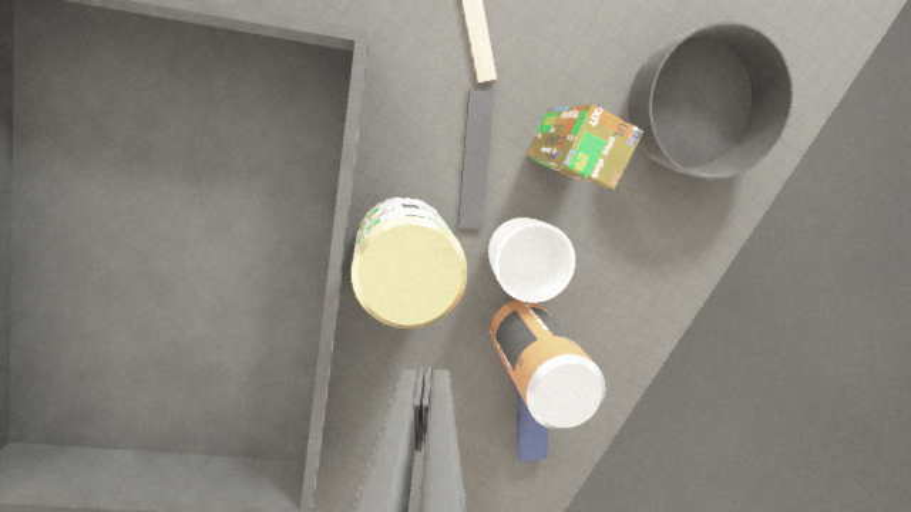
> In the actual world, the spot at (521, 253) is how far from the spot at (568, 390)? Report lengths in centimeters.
14.3 cm
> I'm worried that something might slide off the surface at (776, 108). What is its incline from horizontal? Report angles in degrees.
87 degrees
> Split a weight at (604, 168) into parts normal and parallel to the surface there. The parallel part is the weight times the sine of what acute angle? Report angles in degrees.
0 degrees
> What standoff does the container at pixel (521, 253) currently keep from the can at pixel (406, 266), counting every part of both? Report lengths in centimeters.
3.1 cm
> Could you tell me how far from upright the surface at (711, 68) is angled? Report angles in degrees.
90 degrees
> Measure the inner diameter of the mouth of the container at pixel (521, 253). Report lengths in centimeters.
5.7 cm
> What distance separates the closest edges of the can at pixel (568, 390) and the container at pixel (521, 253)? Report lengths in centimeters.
1.1 cm
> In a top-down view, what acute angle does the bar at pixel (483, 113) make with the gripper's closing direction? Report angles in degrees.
85 degrees
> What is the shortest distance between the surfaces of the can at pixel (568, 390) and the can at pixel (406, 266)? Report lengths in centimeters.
6.2 cm
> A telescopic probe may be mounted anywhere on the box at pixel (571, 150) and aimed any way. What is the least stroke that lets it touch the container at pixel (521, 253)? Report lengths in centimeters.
4.0 cm
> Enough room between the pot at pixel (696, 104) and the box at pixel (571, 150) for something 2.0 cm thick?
yes
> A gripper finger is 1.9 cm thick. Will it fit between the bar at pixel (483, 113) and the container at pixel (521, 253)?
no
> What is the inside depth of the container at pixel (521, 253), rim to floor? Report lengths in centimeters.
4.3 cm
